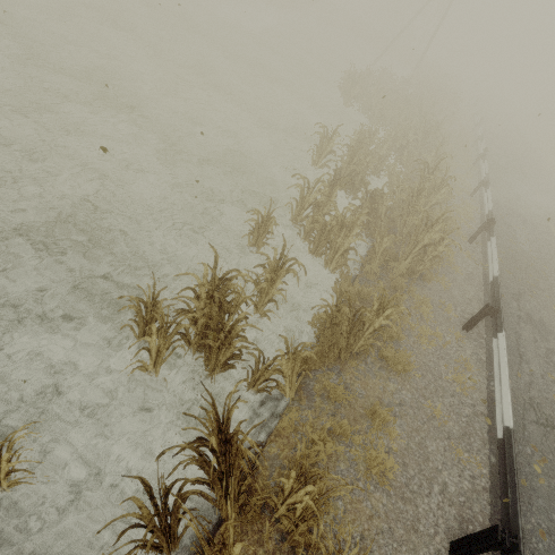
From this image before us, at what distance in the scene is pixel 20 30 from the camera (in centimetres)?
1230

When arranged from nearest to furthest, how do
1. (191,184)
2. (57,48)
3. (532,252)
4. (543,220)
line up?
(191,184), (57,48), (532,252), (543,220)

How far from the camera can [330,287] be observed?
340 inches

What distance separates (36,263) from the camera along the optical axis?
21.0 feet

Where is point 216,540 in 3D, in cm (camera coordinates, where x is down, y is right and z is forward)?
(304, -68, 427)

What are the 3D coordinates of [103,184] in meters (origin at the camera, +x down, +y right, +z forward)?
(-2.10, -3.85, 8.49)

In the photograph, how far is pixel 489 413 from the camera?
675 centimetres

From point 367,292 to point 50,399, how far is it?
5972 mm

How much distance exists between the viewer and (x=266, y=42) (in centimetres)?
2437

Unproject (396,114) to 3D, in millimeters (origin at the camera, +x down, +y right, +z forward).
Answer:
(-8642, 6417, 18757)

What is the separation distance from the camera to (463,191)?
1613cm

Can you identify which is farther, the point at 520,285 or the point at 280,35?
the point at 280,35

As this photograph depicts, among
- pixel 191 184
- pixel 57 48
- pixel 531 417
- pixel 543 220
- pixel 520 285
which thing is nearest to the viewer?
pixel 531 417

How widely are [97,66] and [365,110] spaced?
43.3ft

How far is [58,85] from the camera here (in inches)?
424

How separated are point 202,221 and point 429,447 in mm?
6690

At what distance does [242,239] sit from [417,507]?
20.9 ft

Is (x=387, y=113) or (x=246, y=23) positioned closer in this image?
(x=387, y=113)

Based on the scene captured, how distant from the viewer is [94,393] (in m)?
5.24

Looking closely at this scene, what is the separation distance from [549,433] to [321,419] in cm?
491

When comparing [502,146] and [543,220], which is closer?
[543,220]

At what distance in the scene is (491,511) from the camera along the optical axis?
5349mm
